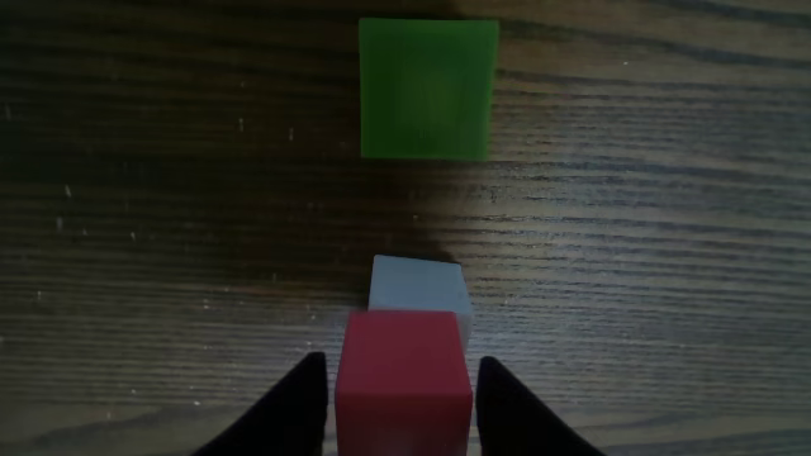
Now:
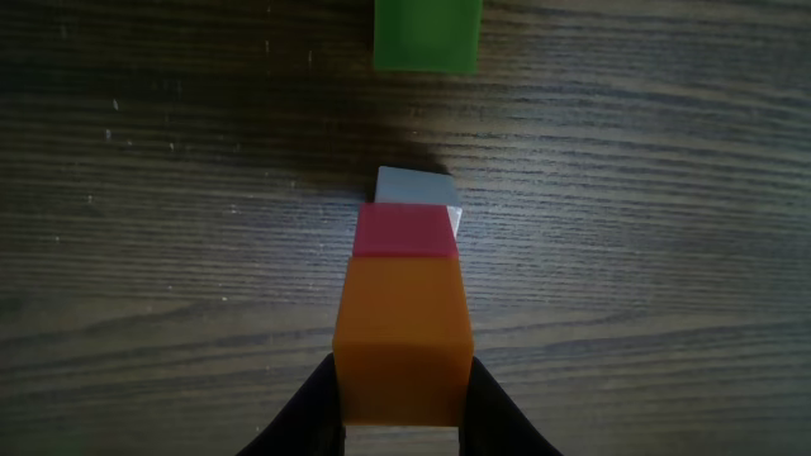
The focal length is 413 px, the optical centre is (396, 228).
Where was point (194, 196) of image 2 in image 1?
[160, 291]
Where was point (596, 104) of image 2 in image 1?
[627, 181]
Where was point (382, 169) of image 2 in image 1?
[377, 258]
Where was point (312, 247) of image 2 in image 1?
[298, 345]
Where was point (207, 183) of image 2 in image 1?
[174, 275]
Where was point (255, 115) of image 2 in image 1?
[228, 201]
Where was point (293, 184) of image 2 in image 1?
[274, 276]
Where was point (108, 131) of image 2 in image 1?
[59, 219]
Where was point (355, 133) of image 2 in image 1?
[345, 219]
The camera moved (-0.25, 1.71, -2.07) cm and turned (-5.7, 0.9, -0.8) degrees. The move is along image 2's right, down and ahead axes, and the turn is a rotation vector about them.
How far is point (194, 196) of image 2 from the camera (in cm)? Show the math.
Match in image 1: (160, 291)
Lens distortion: small
Without the rotation = (160, 291) rotated by (5.7, -0.9, 0.8) degrees = (153, 247)
Parallax in y = 247 - 196 = 51 px
Pixels from centre = 247 - 228 = 19 px
Depth = (focal length * move down - pixels from centre * move ahead) / parallax = (413 * 1.71 - 19 * (-2.07)) / 51 = (706.23 - (-39.33)) / 51 = 745.56 / 51 = 14.6 cm
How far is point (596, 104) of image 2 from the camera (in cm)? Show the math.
Match in image 1: (627, 181)
Lens distortion: small
Without the rotation = (627, 181) rotated by (5.7, -0.9, 0.8) degrees = (623, 143)
Parallax in y = 143 - 104 = 39 px
Pixels from centre = 143 - 228 = -85 px
Depth = (focal length * move down - pixels from centre * move ahead) / parallax = (413 * 1.71 - (-85) * (-2.07)) / 39 = (706.23 - 175.95) / 39 = 530.28 / 39 = 13.6 cm
